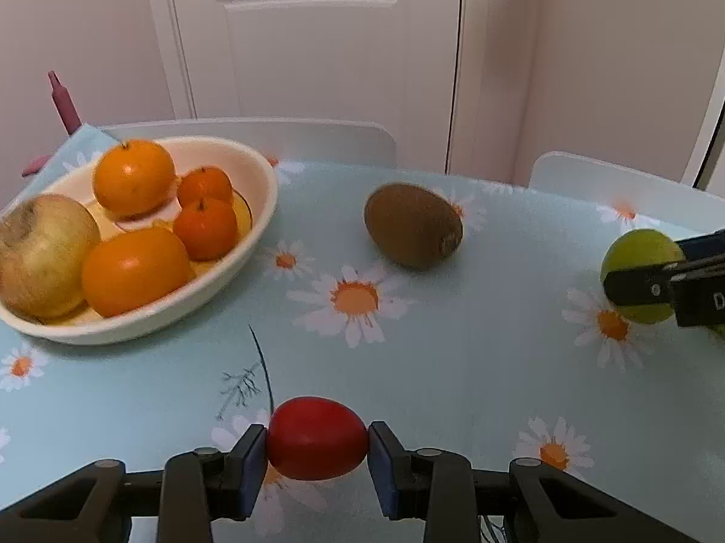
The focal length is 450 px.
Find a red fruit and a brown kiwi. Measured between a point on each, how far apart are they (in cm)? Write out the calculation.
Red fruit: at (316, 438), depth: about 14.0 cm
Brown kiwi: at (410, 223), depth: about 24.3 cm
Offset across the image: about 10.7 cm
Depth offset = 24.3 - 14.0 = 10.3 cm
Distance = sqrt(offset across the image^2 + depth offset^2) = sqrt(10.7^2 + 10.3^2) = 14.9 cm
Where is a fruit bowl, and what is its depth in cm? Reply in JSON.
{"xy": [249, 171], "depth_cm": 29.2}
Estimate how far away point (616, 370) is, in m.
0.206
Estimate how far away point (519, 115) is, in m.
1.022
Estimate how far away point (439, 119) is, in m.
1.098
